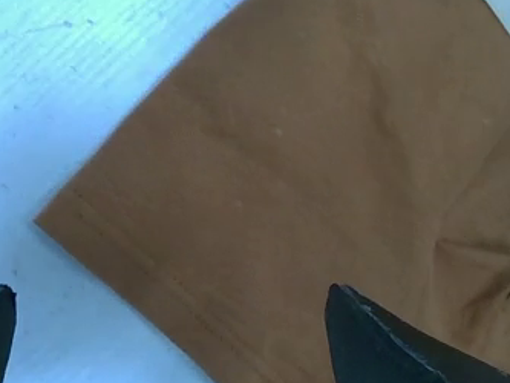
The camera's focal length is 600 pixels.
Query: Verify: TCP axis passes within 4 centimetres of the underwear near (394, 127). Return JSON.
Result: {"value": false}
Query: Checking: how far is the underwear near (394, 127) from my camera right now? [centimetres] Return JSON.
Result: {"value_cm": 22}
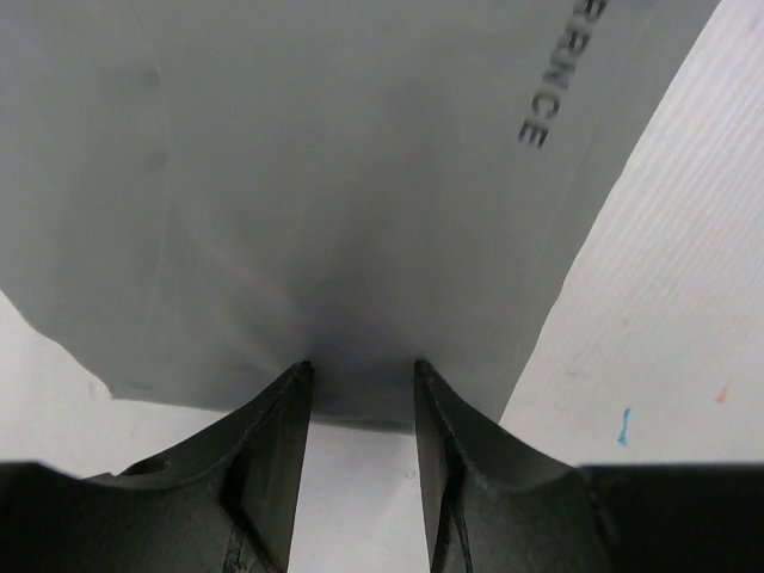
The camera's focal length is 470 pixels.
Query: Checking: how far is the grey cloth near (358, 178) from my camera right now? [centimetres] Return JSON.
Result: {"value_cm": 13}
